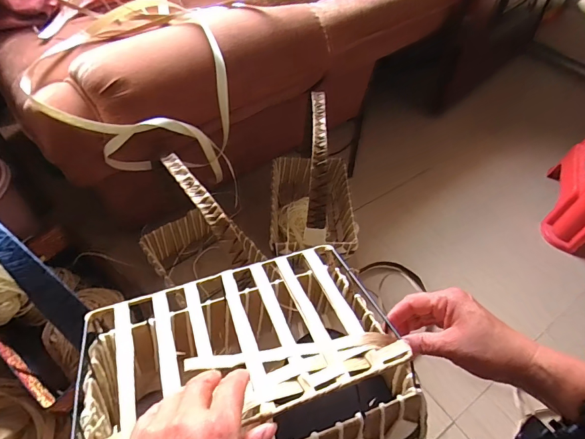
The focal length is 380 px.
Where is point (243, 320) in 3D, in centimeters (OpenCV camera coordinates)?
(-5.0, 10.5, 38.9)

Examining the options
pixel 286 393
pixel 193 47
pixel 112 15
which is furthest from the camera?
pixel 112 15

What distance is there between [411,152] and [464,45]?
1.590 feet

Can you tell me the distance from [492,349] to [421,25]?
1350 mm

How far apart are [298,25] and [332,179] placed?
1.591 ft

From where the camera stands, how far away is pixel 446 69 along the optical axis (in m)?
1.561

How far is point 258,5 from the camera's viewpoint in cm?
94.9

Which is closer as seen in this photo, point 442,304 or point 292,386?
point 292,386

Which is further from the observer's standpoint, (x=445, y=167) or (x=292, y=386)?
(x=445, y=167)

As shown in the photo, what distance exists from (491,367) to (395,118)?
1617 mm

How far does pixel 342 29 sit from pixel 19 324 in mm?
1146

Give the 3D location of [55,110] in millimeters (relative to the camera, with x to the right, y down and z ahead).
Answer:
(-472, -217, 751)

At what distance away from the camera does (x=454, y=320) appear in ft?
1.197

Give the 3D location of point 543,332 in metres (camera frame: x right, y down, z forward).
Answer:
(0.725, 0.325, 1.088)

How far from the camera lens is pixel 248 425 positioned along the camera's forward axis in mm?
299

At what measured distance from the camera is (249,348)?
36.1 centimetres

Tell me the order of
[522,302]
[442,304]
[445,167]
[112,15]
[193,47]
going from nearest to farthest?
[442,304], [193,47], [112,15], [522,302], [445,167]

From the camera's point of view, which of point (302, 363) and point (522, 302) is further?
point (522, 302)

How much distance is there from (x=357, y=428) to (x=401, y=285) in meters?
0.700

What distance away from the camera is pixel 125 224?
1.129m

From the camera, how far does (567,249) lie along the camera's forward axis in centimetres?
122.3

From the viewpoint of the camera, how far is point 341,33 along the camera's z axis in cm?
108.6

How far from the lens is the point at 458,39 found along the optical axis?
4.782 ft
